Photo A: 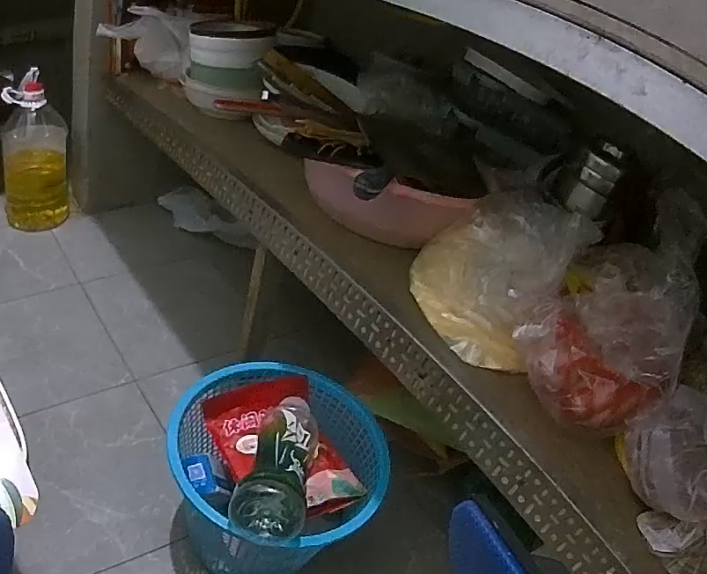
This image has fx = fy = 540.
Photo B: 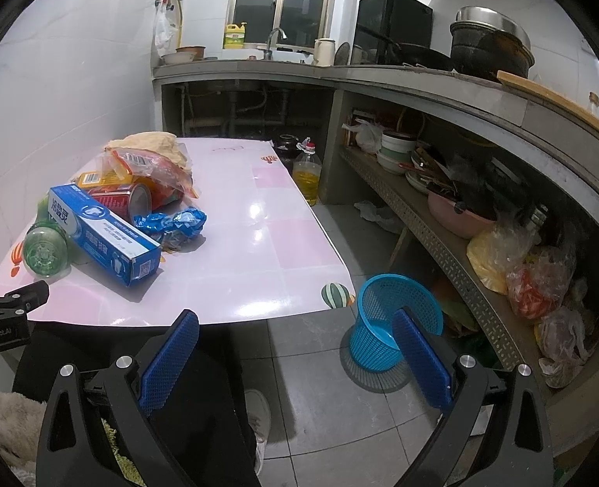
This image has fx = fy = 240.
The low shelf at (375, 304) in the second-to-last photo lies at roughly fifty-eight centimetres from the camera.
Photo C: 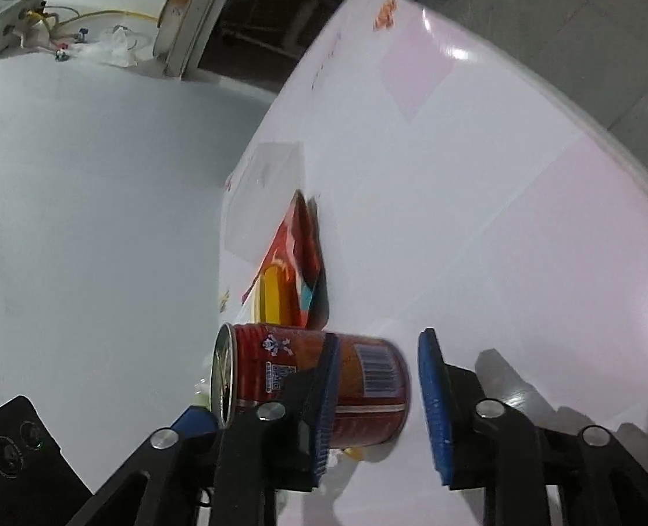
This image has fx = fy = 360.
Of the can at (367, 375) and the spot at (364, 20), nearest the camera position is the can at (367, 375).
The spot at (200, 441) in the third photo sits eight centimetres from the camera.
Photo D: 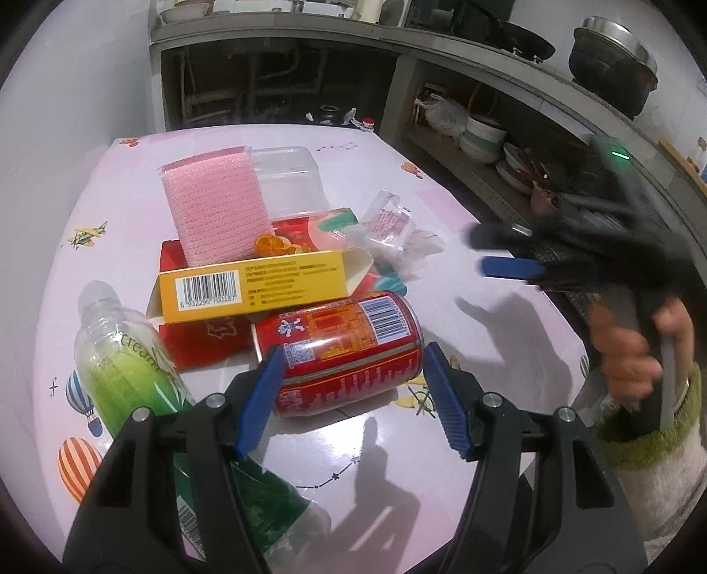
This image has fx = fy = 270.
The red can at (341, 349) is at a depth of thirteen centimetres.
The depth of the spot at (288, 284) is fifteen centimetres.
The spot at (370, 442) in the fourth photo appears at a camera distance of sixteen centimetres.
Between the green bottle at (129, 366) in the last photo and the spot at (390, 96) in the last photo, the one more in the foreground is the green bottle at (129, 366) in the last photo.
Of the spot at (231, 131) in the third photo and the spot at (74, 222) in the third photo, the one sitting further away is the spot at (231, 131) in the third photo.
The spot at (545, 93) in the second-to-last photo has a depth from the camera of thirteen centimetres.
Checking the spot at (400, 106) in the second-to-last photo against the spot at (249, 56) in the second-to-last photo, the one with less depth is the spot at (400, 106) in the second-to-last photo.
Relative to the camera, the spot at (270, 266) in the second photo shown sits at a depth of twenty-six centimetres.
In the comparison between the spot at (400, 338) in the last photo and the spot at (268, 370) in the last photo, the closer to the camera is the spot at (268, 370) in the last photo.
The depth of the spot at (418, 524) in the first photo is seventy-nine centimetres.
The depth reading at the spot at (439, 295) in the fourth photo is twenty-five centimetres.
